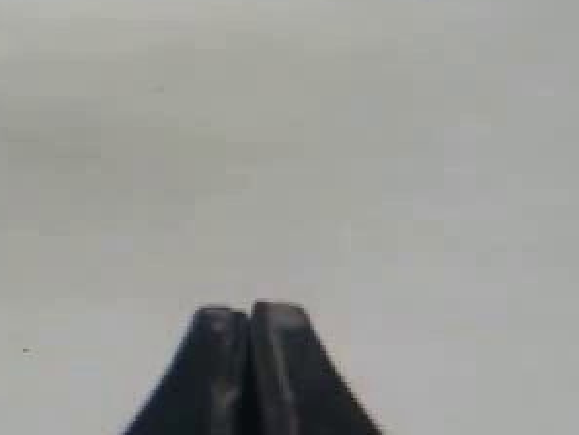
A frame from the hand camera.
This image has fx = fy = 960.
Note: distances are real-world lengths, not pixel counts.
| spatial distance the spot at (41, 293) to the spot at (260, 342) | 28 centimeters |
| range delta the spot at (539, 229) minus the spot at (260, 342) | 32 centimeters |
| the spot at (65, 203) depth estimate | 41 centimeters |
